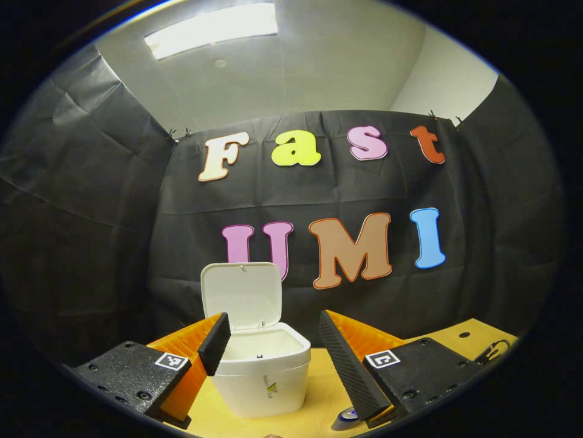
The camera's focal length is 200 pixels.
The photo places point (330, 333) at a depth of 4 inches.
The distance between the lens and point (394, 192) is 27 inches.
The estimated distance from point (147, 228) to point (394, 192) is 43 inches.
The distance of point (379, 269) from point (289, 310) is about 15 inches.
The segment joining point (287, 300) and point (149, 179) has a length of 35 inches.
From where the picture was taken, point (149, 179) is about 28 inches away.
